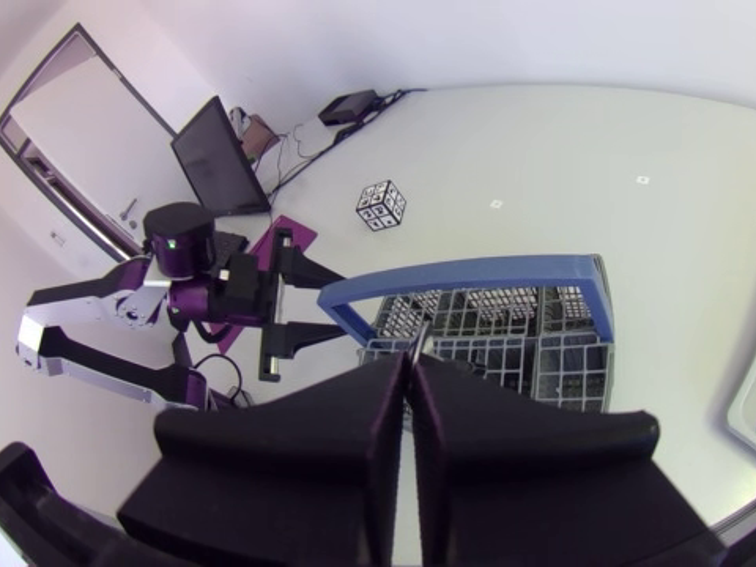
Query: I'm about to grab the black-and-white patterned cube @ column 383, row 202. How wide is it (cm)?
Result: 8.3 cm
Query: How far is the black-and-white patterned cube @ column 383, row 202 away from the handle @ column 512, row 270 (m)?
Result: 0.438 m
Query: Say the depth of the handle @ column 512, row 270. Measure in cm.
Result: 19.7 cm
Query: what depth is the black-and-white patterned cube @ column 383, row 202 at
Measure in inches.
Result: 23.9 in
